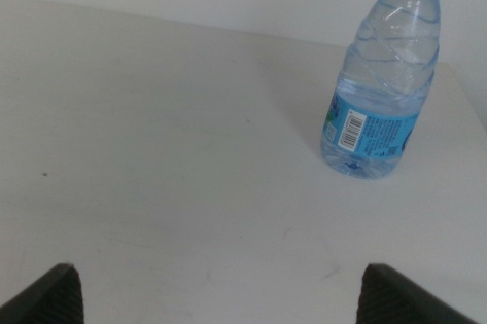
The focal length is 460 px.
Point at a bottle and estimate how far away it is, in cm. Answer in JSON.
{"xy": [387, 71], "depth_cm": 32.2}
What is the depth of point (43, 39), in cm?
52.5
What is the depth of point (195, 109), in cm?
44.0
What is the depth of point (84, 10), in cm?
60.4
